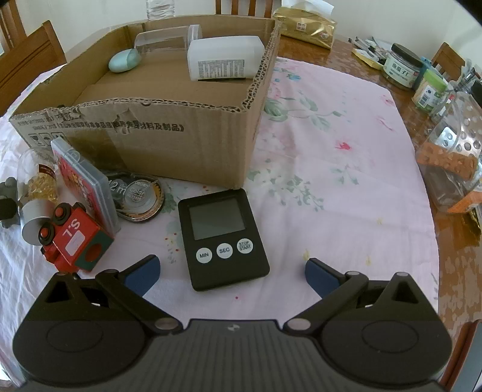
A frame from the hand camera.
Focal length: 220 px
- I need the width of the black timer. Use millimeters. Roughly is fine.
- 51 mm
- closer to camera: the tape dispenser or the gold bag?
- the tape dispenser
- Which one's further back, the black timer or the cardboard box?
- the black timer
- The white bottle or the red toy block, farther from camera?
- the white bottle
